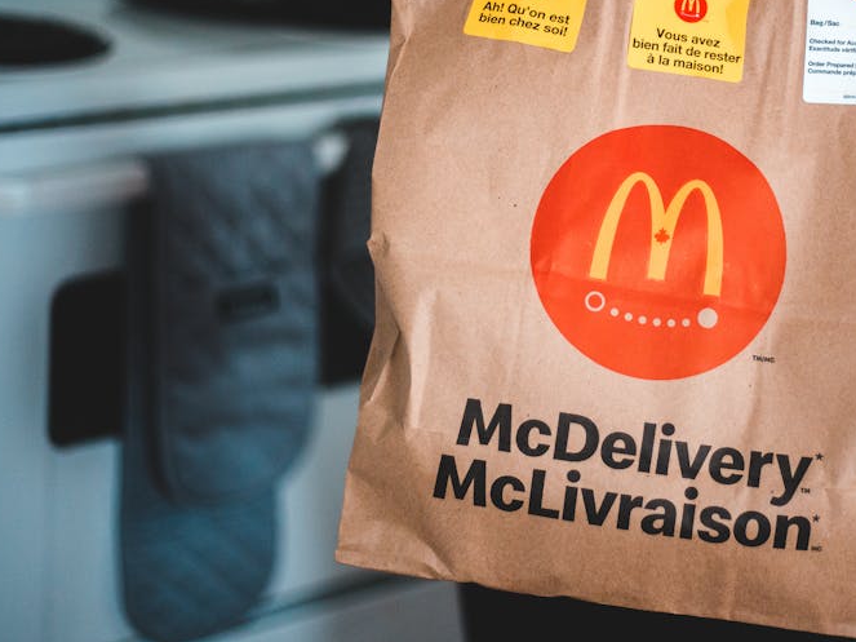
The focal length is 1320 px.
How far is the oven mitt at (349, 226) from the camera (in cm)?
120.4
